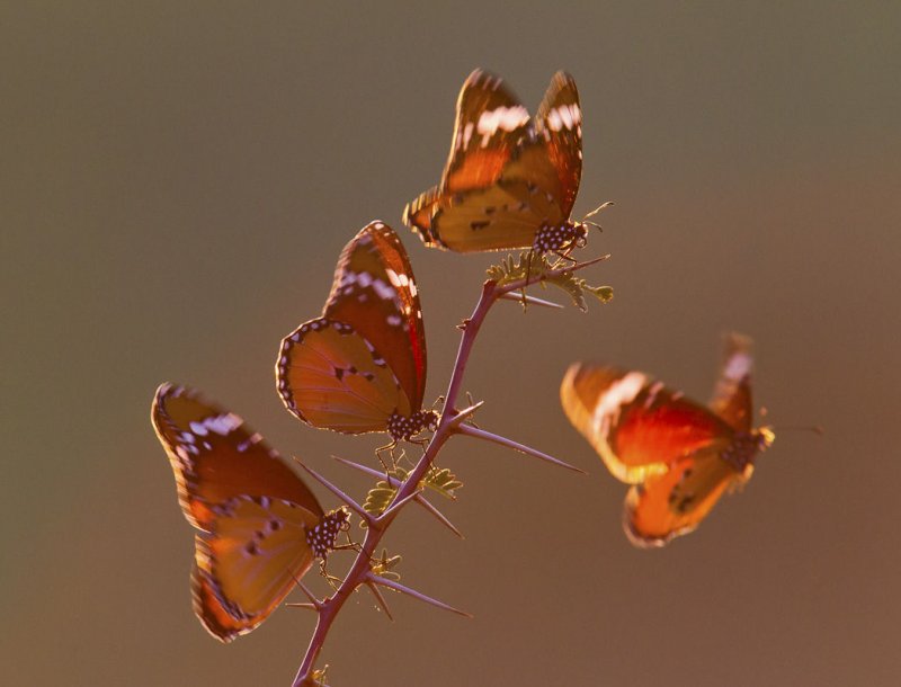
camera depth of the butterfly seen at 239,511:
29.0 cm.
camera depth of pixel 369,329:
30.6 cm.
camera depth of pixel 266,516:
29.2 cm.
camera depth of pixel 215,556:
28.5 cm.
